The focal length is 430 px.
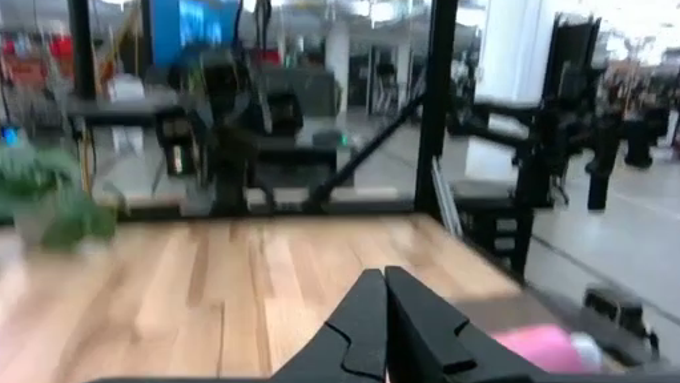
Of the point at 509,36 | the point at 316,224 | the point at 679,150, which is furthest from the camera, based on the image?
the point at 679,150

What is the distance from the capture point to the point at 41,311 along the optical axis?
0.44 m

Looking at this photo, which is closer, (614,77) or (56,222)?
(56,222)

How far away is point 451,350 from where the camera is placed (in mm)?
64

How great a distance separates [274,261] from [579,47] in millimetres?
4435

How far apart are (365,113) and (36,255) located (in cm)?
378.2

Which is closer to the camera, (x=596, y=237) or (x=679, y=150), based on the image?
(x=596, y=237)

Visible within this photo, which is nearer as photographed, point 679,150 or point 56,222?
point 56,222

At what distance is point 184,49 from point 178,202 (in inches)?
20.69

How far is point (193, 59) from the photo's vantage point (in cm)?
115.1

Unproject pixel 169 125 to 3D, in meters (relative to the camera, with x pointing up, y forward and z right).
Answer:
(0.086, 0.571, -0.225)

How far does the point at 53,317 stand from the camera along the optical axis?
43.1 cm

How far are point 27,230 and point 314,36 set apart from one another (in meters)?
3.77

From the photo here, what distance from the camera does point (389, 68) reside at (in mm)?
4157

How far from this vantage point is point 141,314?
1.457 feet

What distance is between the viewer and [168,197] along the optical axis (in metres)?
0.79

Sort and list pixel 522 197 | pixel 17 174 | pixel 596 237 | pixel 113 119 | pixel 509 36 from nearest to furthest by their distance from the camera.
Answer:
pixel 17 174
pixel 522 197
pixel 113 119
pixel 596 237
pixel 509 36

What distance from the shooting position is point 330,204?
791 mm

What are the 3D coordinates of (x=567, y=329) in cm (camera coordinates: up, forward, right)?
(-14.1, 43.3, 23.3)

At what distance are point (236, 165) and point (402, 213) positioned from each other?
319 mm

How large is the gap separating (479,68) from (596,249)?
81.77 inches

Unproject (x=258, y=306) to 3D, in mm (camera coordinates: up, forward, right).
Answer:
(-128, 473, -90)

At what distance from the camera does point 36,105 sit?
453.6 centimetres
